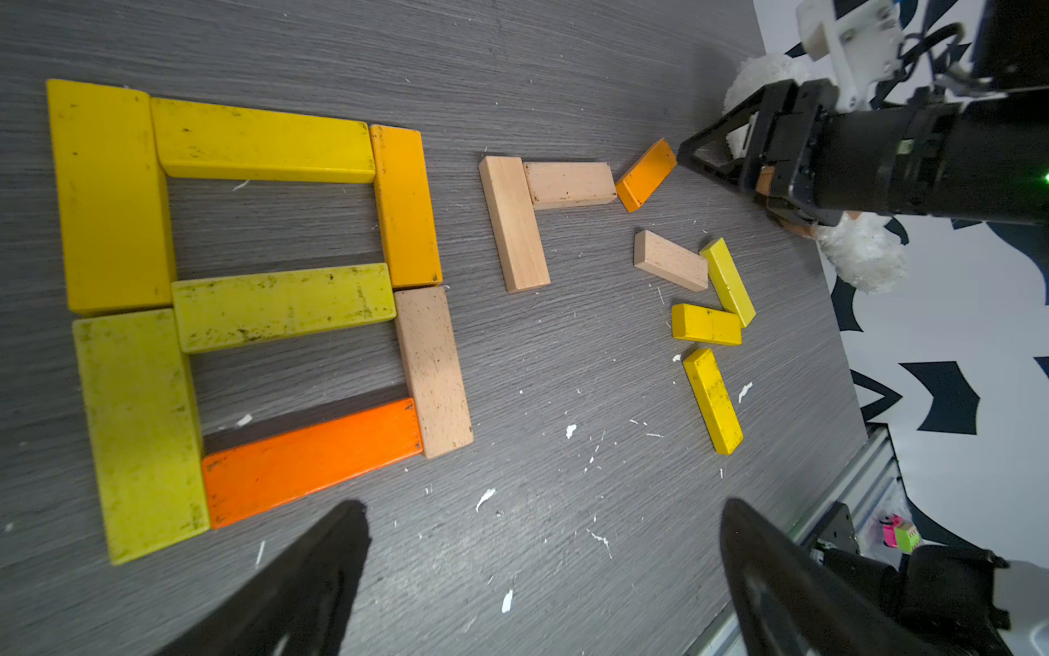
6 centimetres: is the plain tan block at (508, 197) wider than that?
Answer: No
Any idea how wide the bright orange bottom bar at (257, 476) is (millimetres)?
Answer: 28 millimetres
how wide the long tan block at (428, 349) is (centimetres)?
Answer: 3.1 centimetres
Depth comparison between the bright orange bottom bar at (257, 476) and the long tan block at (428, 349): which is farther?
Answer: The long tan block
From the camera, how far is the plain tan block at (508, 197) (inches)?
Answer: 10.1 inches
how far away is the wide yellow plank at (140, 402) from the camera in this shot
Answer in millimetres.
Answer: 147 millimetres
